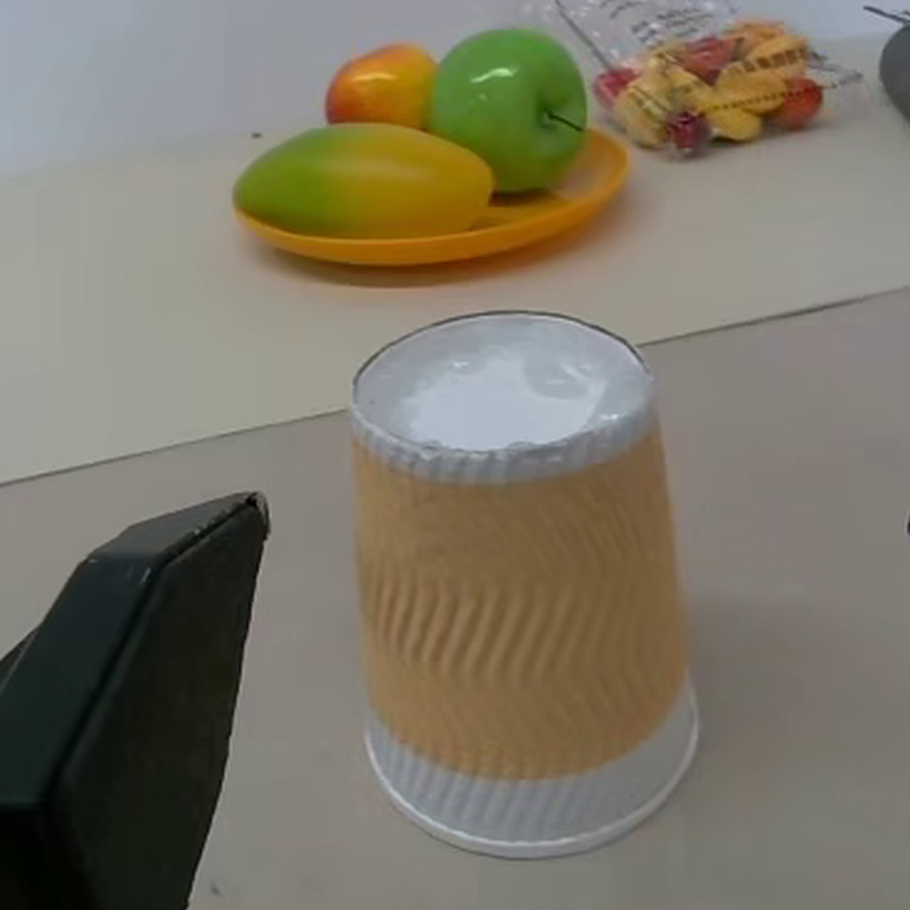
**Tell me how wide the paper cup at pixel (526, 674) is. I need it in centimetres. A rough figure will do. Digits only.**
6

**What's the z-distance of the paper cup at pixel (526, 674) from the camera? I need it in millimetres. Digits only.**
165

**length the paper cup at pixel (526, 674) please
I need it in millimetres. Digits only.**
102

